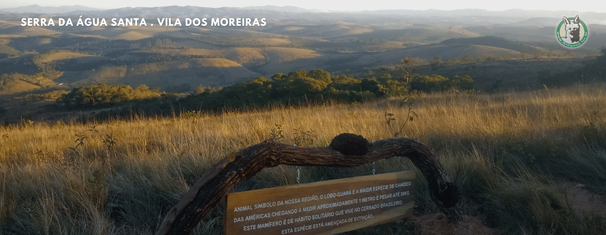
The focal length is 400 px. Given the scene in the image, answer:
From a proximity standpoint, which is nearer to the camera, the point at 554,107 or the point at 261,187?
the point at 261,187

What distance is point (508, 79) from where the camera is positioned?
84.7 ft

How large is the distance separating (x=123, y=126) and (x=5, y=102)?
31557mm

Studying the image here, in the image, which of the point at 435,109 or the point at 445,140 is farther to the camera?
the point at 435,109

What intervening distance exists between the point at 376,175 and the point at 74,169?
3.26m

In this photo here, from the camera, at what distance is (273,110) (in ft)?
34.6

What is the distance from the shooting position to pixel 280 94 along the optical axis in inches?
720

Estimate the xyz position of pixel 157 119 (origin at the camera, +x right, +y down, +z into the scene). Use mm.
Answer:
(-3587, 42, 9781)

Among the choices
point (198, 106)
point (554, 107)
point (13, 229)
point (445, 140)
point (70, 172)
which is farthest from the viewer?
point (198, 106)

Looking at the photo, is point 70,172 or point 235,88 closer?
point 70,172

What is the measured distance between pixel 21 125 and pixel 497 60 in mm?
32190

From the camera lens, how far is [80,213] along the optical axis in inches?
131

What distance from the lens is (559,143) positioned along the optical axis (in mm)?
4656

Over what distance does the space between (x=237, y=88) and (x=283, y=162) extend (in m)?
18.0

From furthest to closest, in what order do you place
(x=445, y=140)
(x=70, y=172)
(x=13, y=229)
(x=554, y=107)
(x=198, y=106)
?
(x=198, y=106), (x=554, y=107), (x=445, y=140), (x=70, y=172), (x=13, y=229)

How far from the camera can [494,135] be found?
5.19m

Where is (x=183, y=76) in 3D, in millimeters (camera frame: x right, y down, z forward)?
(-23564, -8029, 78312)

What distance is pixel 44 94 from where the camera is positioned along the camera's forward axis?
37.7 m

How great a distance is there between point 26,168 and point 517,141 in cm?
578

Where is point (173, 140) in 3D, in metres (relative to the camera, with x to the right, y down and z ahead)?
(-1.89, 0.33, 5.81)

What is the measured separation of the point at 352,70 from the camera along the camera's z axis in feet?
221

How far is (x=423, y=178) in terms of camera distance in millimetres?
3846

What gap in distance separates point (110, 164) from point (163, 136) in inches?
67.3
